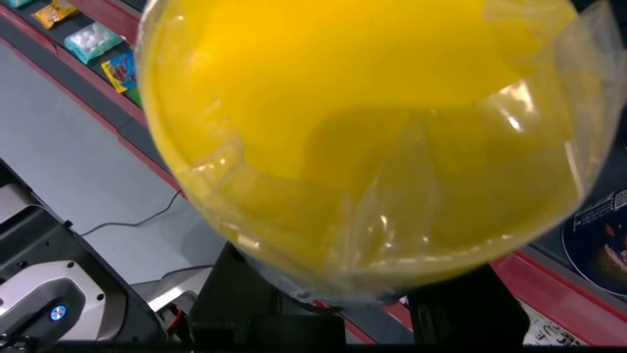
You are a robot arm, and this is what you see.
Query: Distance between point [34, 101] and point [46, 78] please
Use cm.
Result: Best guess: 12.7 centimeters.
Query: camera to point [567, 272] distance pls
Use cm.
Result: Depth: 23.1 centimeters.
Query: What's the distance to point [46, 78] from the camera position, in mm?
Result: Its depth is about 1538 millimeters.
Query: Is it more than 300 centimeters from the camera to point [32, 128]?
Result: No.
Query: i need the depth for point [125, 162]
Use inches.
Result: Its depth is about 52.6 inches.
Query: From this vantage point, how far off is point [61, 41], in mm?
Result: 997 millimeters or so.
